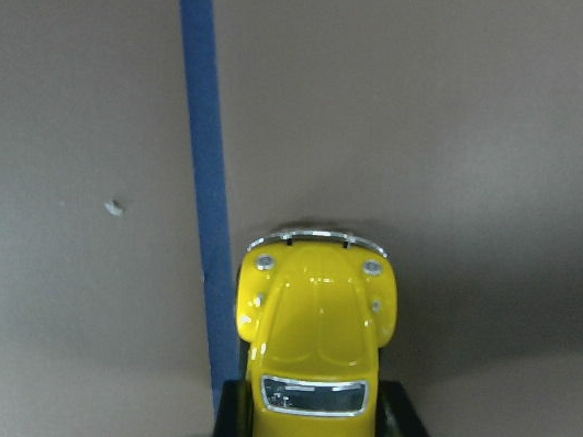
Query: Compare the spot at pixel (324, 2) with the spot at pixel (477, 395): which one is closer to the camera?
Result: the spot at pixel (324, 2)
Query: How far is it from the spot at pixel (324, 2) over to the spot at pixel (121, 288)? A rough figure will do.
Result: about 0.11 m
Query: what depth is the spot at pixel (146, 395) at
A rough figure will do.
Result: about 0.17 m
